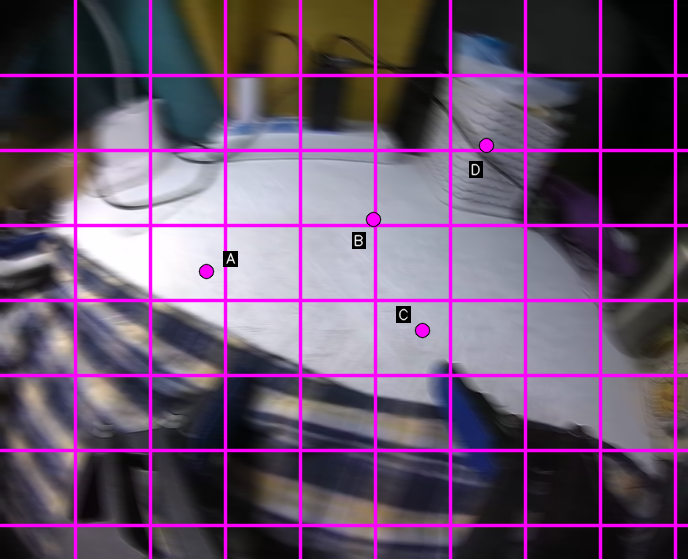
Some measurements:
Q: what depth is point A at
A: 0.154 m, roughly.
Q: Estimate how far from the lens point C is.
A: 0.151 m.
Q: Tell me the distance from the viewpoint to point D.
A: It's about 0.167 m away.
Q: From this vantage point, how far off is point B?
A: About 0.201 m from the camera.
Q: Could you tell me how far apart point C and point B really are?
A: I'd say 0.097 m.
